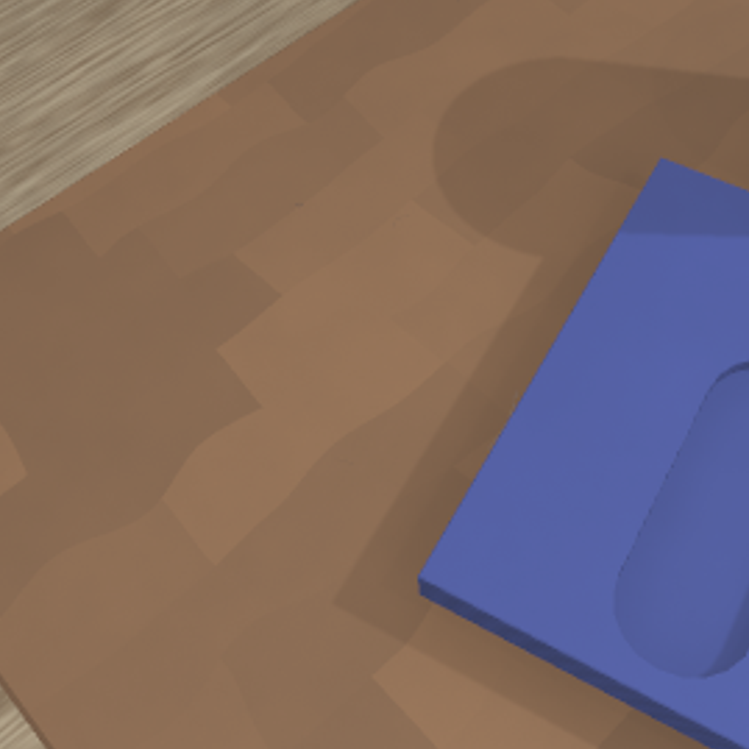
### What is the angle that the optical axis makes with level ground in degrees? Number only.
60

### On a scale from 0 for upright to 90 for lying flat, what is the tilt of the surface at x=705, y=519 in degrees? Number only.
90

